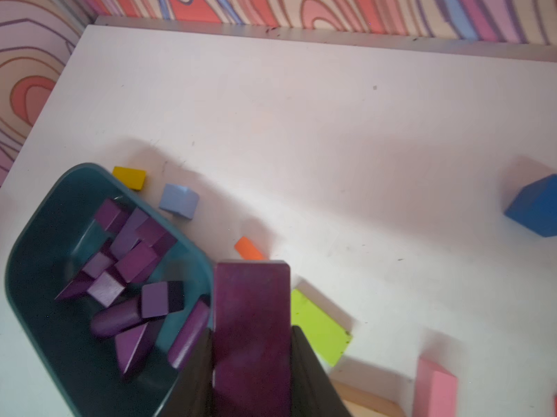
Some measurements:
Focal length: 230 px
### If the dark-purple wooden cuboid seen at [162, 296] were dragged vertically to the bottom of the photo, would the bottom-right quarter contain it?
No.

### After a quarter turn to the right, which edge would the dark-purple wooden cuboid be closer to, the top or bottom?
Top.

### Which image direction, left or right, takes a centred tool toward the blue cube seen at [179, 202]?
Left.

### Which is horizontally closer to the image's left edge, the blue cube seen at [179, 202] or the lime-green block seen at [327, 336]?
The blue cube.

